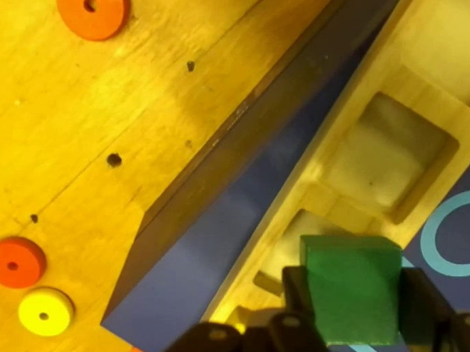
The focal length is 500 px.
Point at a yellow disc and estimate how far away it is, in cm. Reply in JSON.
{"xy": [47, 305], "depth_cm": 35.6}
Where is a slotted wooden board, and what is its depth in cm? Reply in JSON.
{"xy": [469, 41], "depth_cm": 16.9}
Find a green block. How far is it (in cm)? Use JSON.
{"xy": [352, 264], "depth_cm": 16.4}
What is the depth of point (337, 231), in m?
0.200
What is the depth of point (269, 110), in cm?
23.1
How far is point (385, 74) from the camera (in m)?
0.170
